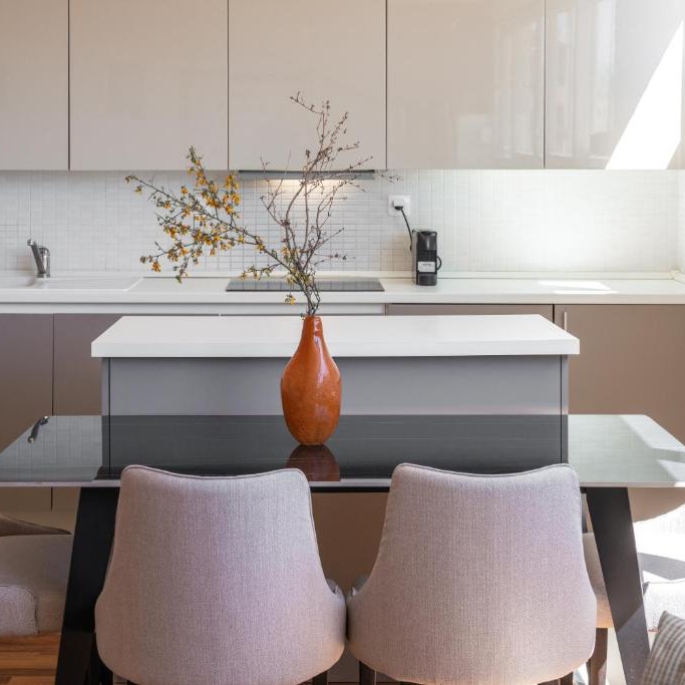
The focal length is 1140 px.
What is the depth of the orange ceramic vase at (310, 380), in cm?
261.7
